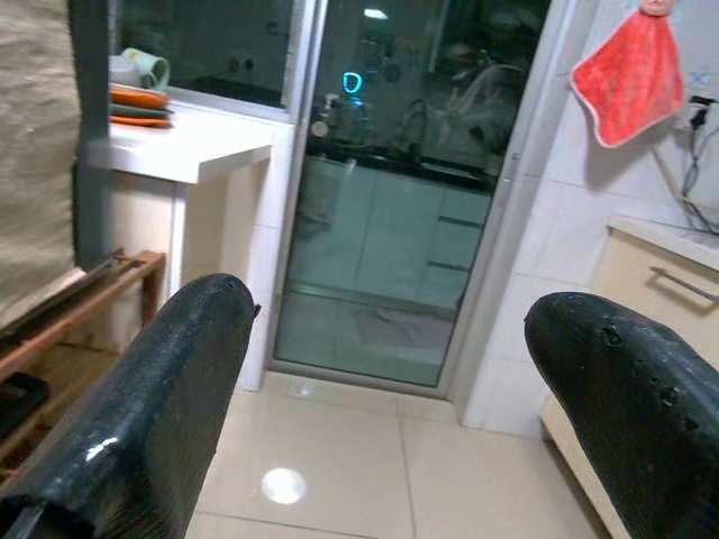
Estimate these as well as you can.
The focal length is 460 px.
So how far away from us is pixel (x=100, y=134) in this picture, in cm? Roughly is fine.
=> Approx. 50 centimetres.
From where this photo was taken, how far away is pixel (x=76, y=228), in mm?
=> Approx. 486 millimetres.
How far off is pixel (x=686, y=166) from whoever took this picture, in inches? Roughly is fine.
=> Approx. 39 inches.
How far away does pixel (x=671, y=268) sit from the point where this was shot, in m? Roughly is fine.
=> Approx. 0.90 metres.
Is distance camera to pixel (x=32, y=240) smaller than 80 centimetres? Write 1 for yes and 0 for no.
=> 1
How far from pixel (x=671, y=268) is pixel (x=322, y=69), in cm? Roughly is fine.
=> Approx. 89 centimetres.
